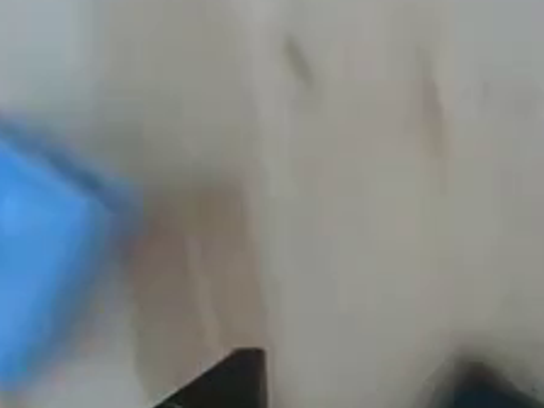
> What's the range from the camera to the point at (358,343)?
20.2 cm
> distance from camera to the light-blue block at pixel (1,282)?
19.5 cm
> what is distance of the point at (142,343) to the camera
21.7 cm
